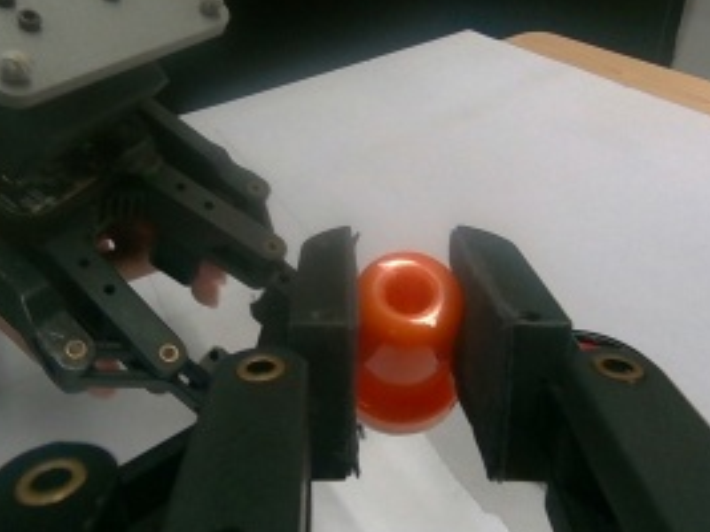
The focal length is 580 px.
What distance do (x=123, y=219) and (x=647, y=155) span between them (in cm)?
33.1

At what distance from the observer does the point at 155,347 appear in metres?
0.148

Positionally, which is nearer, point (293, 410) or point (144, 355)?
point (293, 410)

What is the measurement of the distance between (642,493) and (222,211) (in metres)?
0.147

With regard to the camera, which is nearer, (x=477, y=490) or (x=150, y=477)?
(x=150, y=477)

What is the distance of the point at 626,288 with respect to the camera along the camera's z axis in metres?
0.282

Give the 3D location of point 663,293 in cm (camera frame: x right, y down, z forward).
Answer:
(14.8, 1.3, 27.8)

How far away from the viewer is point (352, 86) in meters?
0.502

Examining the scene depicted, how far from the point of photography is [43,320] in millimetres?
142

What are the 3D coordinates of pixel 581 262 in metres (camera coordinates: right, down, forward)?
(0.118, -0.002, 0.301)

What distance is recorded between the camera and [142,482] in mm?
64

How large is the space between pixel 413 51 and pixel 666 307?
0.371 metres

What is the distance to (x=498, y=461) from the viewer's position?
78 millimetres

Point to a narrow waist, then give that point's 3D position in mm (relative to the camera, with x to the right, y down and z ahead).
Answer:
[408, 341], at (8, 12, 91)

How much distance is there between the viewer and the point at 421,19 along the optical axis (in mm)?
744

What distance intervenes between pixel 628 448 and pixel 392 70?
505 millimetres

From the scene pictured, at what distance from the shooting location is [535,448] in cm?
7.7
